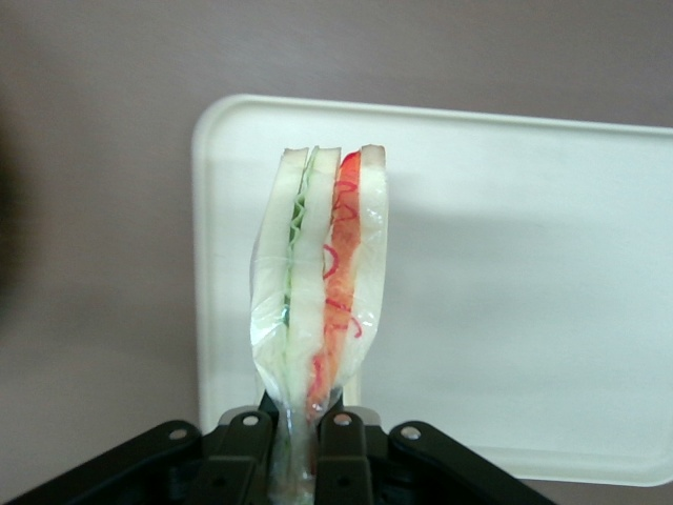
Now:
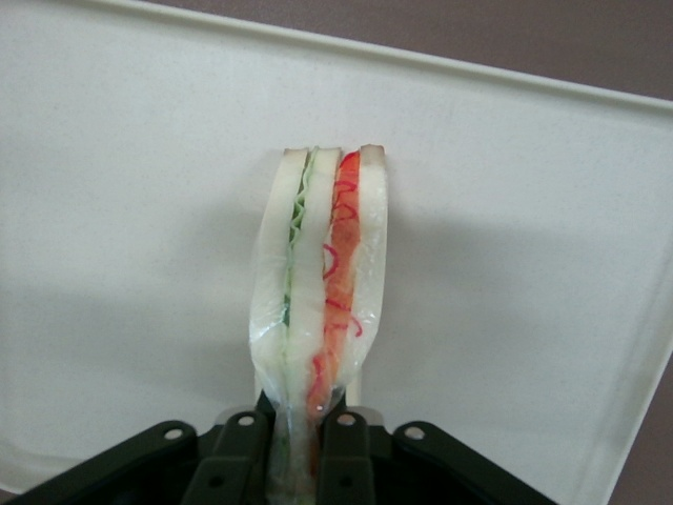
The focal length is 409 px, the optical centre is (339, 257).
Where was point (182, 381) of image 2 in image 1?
[363, 370]
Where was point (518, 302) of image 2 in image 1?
[623, 293]
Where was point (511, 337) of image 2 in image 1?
[617, 320]
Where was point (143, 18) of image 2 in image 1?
[344, 111]
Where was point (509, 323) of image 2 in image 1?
[615, 310]
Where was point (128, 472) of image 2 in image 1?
on the gripper
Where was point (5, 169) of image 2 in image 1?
[244, 225]
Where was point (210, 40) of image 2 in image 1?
[391, 122]
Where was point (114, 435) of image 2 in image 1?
hidden
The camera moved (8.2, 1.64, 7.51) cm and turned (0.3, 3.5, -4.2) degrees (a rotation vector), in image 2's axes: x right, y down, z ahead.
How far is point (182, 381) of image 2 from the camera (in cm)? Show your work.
Same point in image 1: (363, 370)
Lens distortion: small
With the camera's turn undone = (363, 370) rotated by (-0.3, -3.5, 4.2) degrees = (330, 373)
Parallax in x = 330 - 182 = 148 px
Pixels from centre = 330 - 339 = -9 px
Depth = (focal length * move right - pixels from centre * move ahead) / parallax = (409 * 8.2 - (-9) * 7.51) / 148 = (3353.8 - (-67.59)) / 148 = 3421.39 / 148 = 23.1 cm
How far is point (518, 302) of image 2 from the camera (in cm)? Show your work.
Same point in image 1: (623, 293)
Lens distortion: small
With the camera's turn undone = (623, 293) rotated by (-0.3, -3.5, 4.2) degrees = (584, 313)
Parallax in x = 584 - 518 = 66 px
Pixels from centre = 584 - 339 = 245 px
Depth = (focal length * move right - pixels from centre * move ahead) / parallax = (409 * 8.2 - 245 * 7.51) / 66 = (3353.8 - 1839.95) / 66 = 1513.85 / 66 = 22.9 cm
